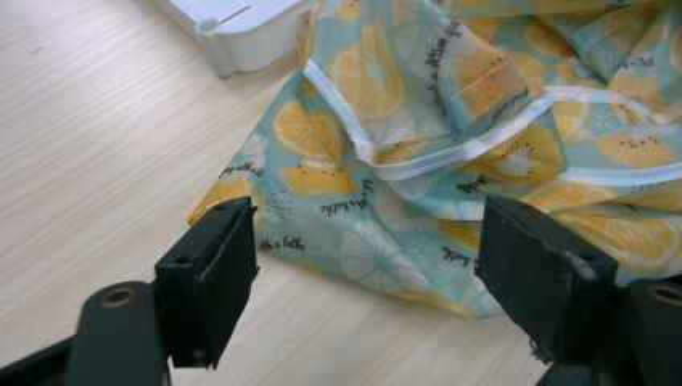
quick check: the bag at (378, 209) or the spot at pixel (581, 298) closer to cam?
the spot at pixel (581, 298)
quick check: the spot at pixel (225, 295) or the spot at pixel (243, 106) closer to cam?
the spot at pixel (225, 295)
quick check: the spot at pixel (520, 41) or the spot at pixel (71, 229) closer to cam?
the spot at pixel (71, 229)
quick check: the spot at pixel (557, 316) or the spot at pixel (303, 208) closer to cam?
the spot at pixel (557, 316)
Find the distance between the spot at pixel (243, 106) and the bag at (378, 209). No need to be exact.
12cm
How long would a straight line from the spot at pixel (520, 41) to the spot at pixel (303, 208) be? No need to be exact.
20cm
